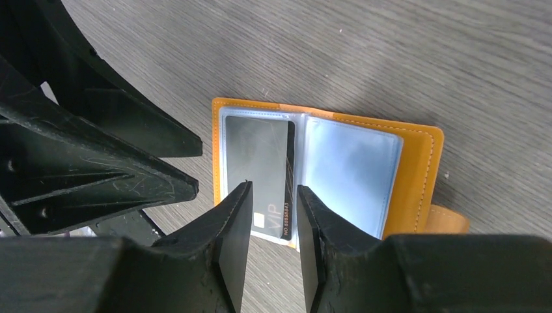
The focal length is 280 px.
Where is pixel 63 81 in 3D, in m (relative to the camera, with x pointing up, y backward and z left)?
(0.040, -0.146, 0.113)

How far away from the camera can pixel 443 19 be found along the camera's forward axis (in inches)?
5.32

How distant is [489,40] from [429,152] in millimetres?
57

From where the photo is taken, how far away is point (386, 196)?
0.485 feet

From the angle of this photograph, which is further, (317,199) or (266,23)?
(266,23)

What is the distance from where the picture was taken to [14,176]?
4.96 inches

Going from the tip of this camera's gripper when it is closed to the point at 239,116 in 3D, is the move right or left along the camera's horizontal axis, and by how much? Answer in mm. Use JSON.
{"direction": "left", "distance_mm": 23}

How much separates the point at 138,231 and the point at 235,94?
0.716 ft

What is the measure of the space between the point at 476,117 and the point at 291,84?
4.10 inches

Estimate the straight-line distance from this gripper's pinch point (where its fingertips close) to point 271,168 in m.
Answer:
0.04

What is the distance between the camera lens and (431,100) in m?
0.14

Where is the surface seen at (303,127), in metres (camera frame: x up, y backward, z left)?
(0.019, -0.175, -0.016)

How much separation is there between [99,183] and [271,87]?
0.12 metres

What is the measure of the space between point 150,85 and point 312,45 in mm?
165

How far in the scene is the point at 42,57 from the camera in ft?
0.46

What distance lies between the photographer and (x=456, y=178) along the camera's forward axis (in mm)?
147

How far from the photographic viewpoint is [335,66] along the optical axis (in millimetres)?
167

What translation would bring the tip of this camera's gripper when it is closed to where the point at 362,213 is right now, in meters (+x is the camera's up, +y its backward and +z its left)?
(-0.015, -0.009, -0.051)

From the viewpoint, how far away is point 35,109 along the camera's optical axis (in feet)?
0.36

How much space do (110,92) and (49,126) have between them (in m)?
0.05

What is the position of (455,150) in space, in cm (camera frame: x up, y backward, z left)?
(0.4, -14.5, -9.2)

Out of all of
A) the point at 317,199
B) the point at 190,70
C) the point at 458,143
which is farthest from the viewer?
the point at 190,70

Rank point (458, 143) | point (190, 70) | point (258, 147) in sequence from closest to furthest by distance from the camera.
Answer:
point (458, 143), point (258, 147), point (190, 70)

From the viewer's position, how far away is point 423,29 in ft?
0.46

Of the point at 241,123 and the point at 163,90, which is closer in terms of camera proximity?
the point at 241,123

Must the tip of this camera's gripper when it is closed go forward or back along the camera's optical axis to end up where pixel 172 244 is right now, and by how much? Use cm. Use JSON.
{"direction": "back", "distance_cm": 8.0}

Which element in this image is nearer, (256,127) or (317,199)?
(317,199)
